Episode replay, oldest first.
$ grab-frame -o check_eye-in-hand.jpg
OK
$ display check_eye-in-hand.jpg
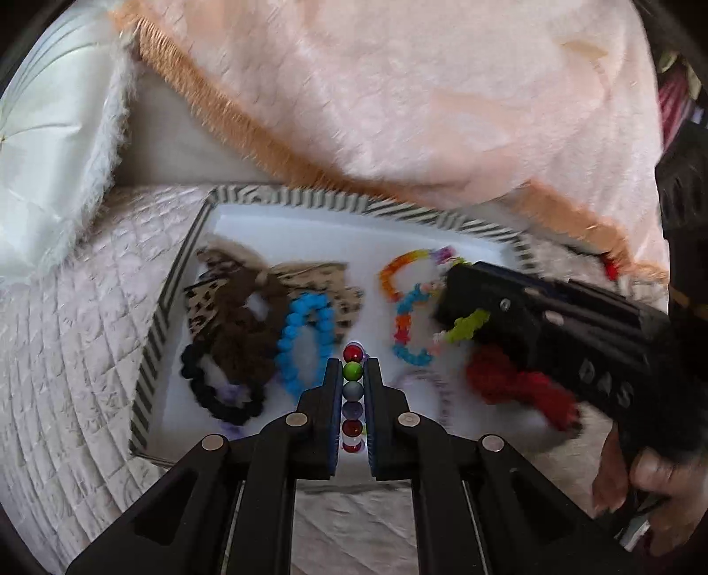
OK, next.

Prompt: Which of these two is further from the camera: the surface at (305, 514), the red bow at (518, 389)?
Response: red bow at (518, 389)

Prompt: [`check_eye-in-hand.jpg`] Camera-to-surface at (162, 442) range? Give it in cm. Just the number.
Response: 12.7

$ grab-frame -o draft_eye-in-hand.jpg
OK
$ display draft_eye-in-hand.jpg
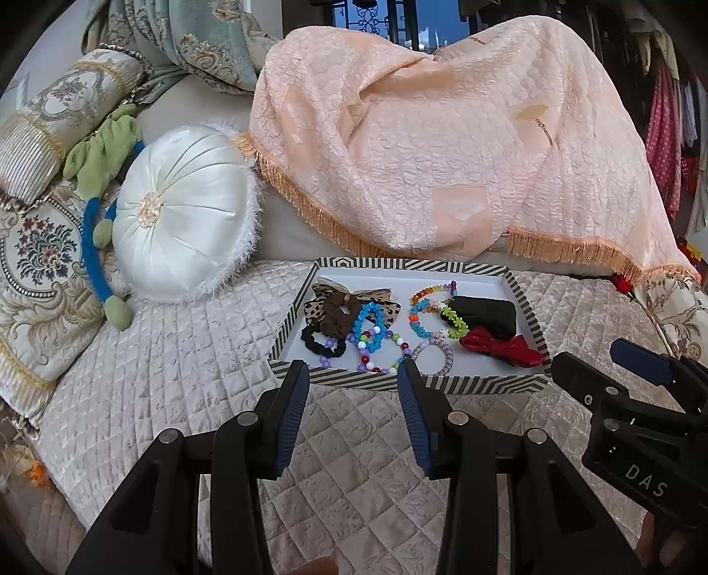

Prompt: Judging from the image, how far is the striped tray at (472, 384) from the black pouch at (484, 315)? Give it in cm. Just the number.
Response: 10.9

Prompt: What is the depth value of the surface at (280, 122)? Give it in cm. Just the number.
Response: 40.1

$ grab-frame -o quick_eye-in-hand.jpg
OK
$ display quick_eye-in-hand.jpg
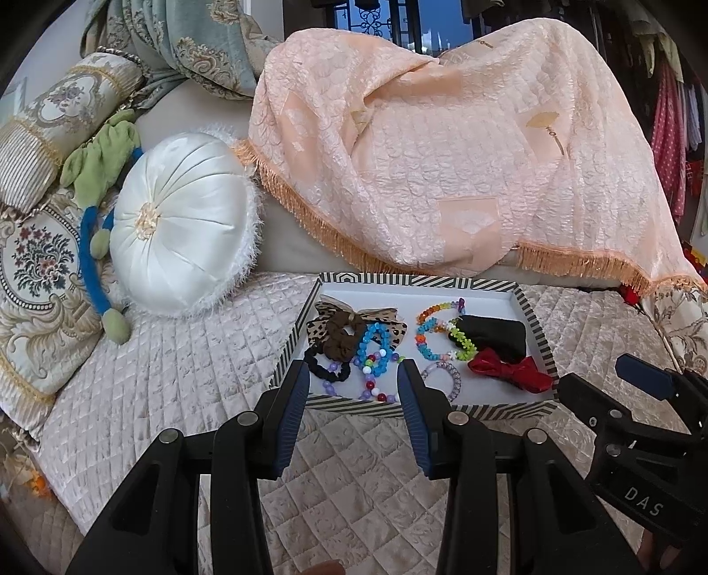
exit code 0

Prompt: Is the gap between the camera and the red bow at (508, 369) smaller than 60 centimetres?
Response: yes

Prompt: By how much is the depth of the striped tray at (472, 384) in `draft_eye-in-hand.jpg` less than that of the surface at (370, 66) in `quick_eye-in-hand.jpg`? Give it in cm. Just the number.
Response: 9.0

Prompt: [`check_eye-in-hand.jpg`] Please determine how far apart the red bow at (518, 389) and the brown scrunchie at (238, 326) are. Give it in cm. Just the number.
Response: 20.9

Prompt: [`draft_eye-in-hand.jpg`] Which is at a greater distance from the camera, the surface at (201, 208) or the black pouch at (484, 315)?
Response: surface at (201, 208)

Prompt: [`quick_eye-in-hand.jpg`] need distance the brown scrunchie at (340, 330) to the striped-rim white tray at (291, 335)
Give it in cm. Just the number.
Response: 6.3

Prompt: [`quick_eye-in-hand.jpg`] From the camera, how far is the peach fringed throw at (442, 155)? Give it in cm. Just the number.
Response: 39.5

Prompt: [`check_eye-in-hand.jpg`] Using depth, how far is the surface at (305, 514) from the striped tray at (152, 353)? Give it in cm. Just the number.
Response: 14.0

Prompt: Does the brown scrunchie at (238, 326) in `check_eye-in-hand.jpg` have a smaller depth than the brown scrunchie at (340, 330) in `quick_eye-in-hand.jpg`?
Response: yes

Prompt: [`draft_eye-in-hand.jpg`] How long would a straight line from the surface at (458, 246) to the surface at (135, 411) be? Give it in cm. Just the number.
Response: 56.7

